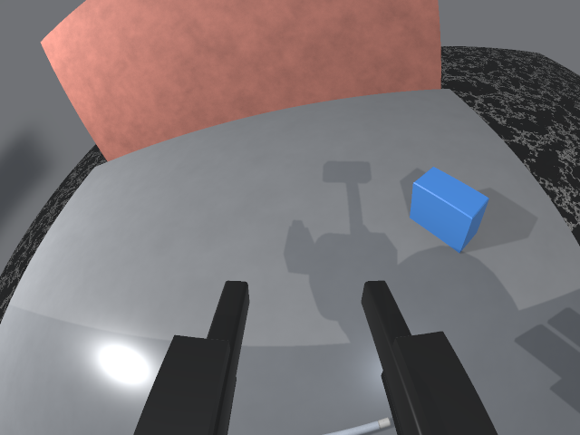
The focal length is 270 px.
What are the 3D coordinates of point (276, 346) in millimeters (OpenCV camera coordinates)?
(-13, 130, 253)

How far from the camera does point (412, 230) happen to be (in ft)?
1.01

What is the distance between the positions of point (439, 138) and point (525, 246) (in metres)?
0.25

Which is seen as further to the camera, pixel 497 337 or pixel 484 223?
pixel 484 223

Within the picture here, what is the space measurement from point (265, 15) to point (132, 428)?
2.647ft

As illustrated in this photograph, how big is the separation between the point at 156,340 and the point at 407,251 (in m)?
0.32

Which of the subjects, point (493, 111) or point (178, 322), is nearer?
point (178, 322)

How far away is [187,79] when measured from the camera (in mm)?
657

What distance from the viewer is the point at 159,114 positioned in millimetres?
736

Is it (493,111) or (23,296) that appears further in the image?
(493,111)

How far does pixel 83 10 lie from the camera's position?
456mm

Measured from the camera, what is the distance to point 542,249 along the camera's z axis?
230mm

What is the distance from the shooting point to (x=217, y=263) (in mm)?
349

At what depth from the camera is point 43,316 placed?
35.0cm

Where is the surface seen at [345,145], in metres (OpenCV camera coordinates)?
(0.099, -0.128, 0.466)

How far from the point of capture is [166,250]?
39.0 cm

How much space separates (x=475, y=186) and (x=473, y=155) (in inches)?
3.19
